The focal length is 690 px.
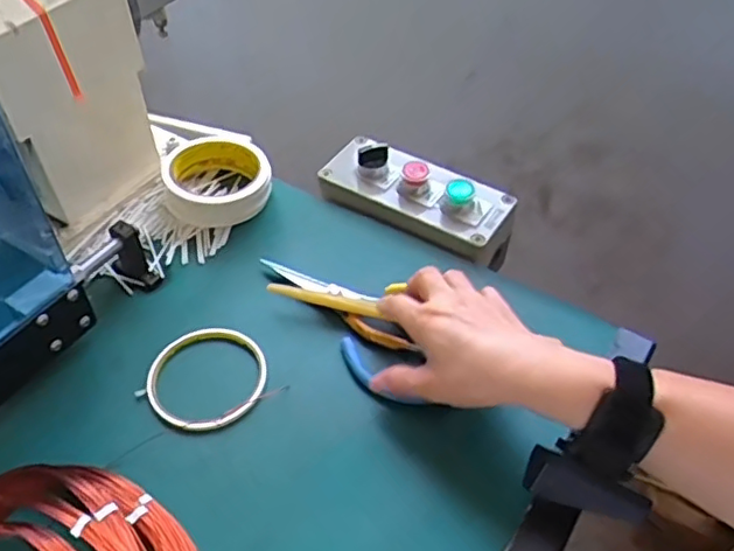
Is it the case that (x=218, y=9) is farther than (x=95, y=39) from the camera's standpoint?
Yes

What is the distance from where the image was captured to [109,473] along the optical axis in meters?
0.45

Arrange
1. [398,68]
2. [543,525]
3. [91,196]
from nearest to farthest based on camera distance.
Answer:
[543,525] → [91,196] → [398,68]

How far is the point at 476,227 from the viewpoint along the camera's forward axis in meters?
0.60

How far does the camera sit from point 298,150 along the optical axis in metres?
1.76

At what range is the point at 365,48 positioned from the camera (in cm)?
145.9

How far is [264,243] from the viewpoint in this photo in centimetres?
61.1

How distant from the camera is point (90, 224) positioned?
60.6cm

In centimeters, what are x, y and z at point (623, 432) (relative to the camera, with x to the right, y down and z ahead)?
(14.5, 8.8, 38.6)

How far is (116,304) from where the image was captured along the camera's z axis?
0.56 metres

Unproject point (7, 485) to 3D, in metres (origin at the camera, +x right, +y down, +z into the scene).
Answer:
(-0.224, 0.130, 0.427)

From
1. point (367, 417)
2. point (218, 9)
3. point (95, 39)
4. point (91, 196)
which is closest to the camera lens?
point (367, 417)

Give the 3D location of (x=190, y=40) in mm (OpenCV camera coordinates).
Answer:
(-437, -584, 1702)

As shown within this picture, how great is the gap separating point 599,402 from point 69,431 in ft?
1.15

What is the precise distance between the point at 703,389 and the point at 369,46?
1.21 metres

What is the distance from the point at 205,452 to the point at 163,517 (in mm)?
52

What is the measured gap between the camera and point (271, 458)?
18.43 inches

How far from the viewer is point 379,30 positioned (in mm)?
1414

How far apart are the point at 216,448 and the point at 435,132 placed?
1089 mm

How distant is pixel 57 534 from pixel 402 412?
0.748 feet

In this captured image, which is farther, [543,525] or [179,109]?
[179,109]

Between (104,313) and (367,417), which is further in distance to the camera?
(104,313)

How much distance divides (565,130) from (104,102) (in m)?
0.87
